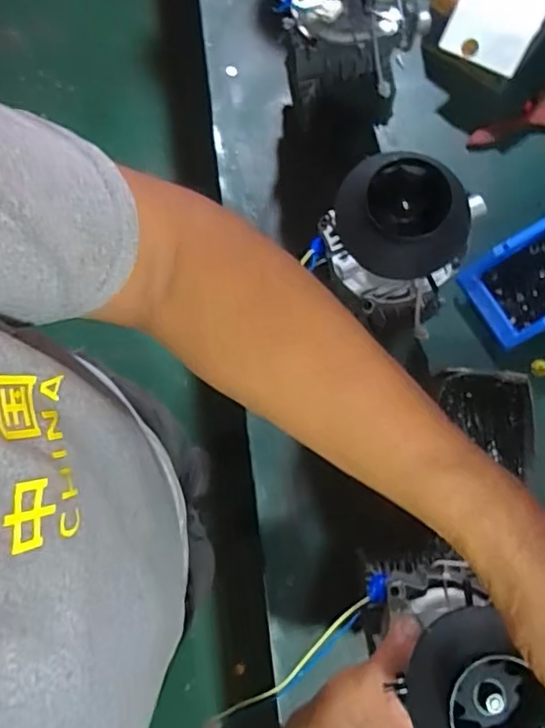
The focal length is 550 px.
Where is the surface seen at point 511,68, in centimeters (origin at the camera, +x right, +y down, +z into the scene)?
(31.3, -38.7, 67.9)

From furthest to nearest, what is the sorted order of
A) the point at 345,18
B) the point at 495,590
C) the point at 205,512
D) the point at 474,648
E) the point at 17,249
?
the point at 205,512, the point at 345,18, the point at 474,648, the point at 495,590, the point at 17,249

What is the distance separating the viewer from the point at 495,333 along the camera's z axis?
694 mm

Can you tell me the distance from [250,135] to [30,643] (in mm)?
717

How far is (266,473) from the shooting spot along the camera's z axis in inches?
28.98

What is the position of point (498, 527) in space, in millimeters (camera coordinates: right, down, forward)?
(106, 76, 258)

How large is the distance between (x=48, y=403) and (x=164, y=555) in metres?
0.182

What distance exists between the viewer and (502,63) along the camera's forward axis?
67.8 cm

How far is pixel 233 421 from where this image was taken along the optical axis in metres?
1.286

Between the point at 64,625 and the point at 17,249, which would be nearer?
the point at 17,249

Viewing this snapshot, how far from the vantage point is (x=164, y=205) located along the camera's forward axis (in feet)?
0.937

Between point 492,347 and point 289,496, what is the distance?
331 millimetres

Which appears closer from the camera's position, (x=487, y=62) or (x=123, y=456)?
(x=123, y=456)

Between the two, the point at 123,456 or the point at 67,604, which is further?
the point at 123,456

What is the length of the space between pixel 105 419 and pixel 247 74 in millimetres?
702

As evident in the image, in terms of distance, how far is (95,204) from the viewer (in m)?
0.239

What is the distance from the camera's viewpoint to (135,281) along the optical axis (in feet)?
0.914

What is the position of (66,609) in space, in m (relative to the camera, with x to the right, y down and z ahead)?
(-0.084, 0.100, 0.240)

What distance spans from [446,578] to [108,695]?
1.010 ft

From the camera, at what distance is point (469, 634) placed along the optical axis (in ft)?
1.274

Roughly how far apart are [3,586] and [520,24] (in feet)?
2.575

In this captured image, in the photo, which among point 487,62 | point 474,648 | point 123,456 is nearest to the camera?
point 123,456

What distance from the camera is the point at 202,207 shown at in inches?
11.46
